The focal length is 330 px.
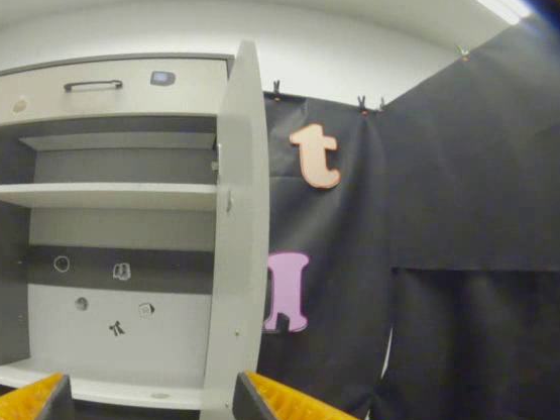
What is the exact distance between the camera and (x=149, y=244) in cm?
24.1

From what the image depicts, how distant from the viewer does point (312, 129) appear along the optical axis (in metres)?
0.42

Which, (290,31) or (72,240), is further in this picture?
(290,31)

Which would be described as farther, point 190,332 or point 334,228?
point 334,228

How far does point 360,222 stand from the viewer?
404 millimetres

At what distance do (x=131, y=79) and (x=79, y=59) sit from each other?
46mm

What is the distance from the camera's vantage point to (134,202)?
209mm

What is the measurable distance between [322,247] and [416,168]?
0.17 metres

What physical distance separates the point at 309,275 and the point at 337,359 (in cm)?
12.4

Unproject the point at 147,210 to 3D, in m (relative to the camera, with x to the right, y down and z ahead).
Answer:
(-0.103, -0.001, 0.238)

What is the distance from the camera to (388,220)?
1.345 feet

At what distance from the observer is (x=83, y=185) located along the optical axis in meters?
0.16

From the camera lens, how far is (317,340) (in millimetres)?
356

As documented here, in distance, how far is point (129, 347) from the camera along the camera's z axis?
235 millimetres

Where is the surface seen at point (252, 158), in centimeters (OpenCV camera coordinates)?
(-0.8, -1.9, 10.3)

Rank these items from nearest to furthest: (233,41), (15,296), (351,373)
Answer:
(15,296)
(351,373)
(233,41)

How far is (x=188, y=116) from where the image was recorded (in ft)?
0.61

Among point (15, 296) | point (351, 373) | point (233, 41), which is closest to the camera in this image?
point (15, 296)

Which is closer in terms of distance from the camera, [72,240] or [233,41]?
[72,240]

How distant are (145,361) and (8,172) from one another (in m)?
0.22

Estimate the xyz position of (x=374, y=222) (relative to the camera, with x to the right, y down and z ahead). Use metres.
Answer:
(0.124, 0.014, 0.407)

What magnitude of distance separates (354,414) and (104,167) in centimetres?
43.9

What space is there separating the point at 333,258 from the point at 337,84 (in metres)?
0.30
